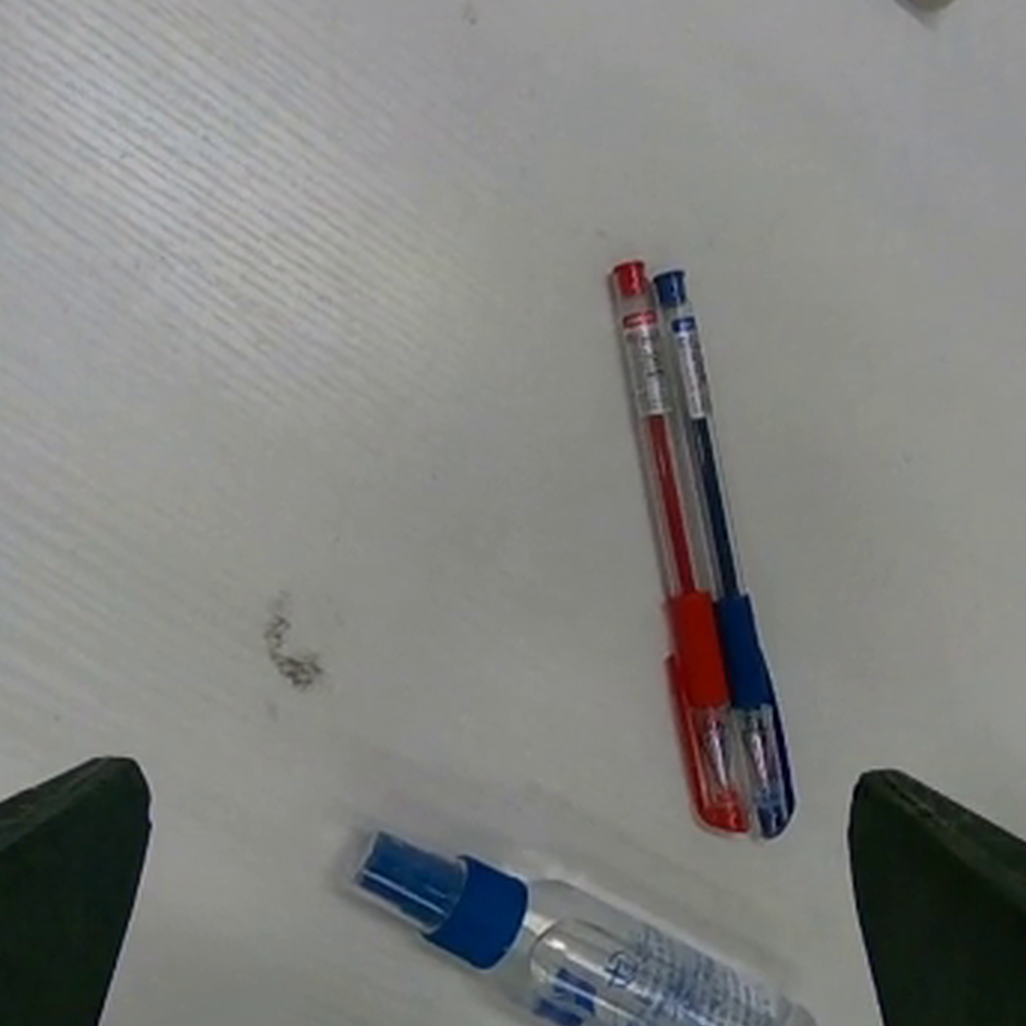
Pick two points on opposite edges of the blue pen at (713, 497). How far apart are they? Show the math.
Physical span: about 14.7 cm
Edges: (668, 272), (780, 831)
Apparent span = sqrt((780 - 668)^2 + (831 - 272)^2) = 570 px
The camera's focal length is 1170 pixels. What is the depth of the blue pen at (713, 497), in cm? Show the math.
Depth = focal length * physical span / apparent span = 1170 * 14.7 / 570 = 30.2 cm
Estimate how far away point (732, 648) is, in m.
0.302
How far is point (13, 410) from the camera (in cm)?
24.8
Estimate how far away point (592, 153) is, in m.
0.286
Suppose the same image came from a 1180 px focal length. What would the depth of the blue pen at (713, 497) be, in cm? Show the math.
Depth = focal length * physical span / apparent span = 1180 * 14.7 / 570 = 30.4 cm
